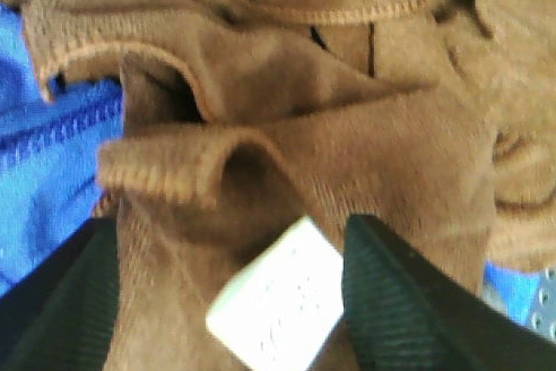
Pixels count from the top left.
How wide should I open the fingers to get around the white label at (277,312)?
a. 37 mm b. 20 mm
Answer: a.
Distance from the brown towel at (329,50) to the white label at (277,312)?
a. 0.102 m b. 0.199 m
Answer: a.
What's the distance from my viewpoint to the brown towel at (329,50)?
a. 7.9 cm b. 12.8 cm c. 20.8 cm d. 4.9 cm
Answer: c.
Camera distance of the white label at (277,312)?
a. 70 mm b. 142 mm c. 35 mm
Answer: b.
